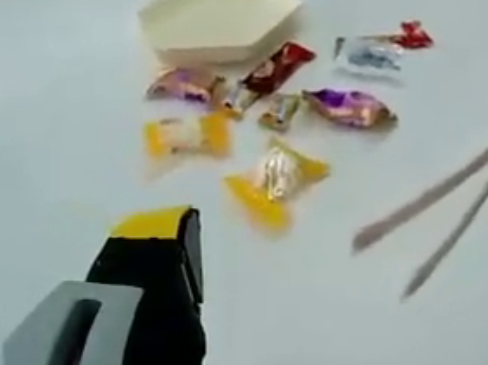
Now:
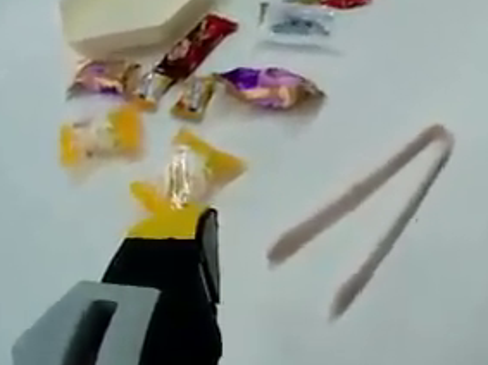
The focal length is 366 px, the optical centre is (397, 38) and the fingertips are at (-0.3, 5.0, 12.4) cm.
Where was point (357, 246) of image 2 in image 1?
[427, 241]
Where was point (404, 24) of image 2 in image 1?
[463, 65]
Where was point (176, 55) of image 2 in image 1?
[262, 74]
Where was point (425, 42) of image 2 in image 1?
[481, 81]
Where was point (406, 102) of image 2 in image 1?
[467, 128]
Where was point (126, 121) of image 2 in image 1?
[214, 125]
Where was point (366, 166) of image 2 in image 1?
[435, 176]
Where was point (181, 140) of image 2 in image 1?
[274, 144]
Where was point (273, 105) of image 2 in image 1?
[354, 123]
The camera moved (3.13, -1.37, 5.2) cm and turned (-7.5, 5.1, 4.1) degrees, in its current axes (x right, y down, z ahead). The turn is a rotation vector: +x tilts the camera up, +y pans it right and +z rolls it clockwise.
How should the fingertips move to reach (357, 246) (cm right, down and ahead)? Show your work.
Match in image 1: (427, 241)
Lens distortion: large, but it has little effect on this depth
Without the rotation = (427, 241) rotated by (7.5, -5.1, -4.1) degrees = (405, 180)
Disparity in y = 180 - 246 = -66 px
Pixels from centre = 180 - 38 = 142 px
Depth = (focal length * move down - pixels from centre * move ahead) / disparity = (366 * (-1.37) - 142 * 5.2) / (-66) = (-501.42 - 738.4) / (-66) = -1239.82 / (-66) = 18.8 cm
Right of the camera ~ -2.3 cm
Down from the camera ~ 12.1 cm
From the fingertips = (right, down, depth) - fingertips = (-2.3, 12.1, 18.8) - (-0.3, 5.0, 12.4) = (-2.0, 7.1, 6.4) cm
Would the fingertips close on that exact spot? no
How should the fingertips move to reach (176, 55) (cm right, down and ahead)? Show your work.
Match in image 1: (262, 74)
Lens distortion: too large to triangulate
Depth by eye ~ 27.3 cm
Right of the camera ~ -18.9 cm
Down from the camera ~ 1.5 cm
From the fingertips = (right, down, depth) - fingertips = (-18.9, 1.5, 27.3) - (-0.3, 5.0, 12.4) = (-18.6, -3.5, 14.9) cm
Would the fingertips close on that exact spot? no
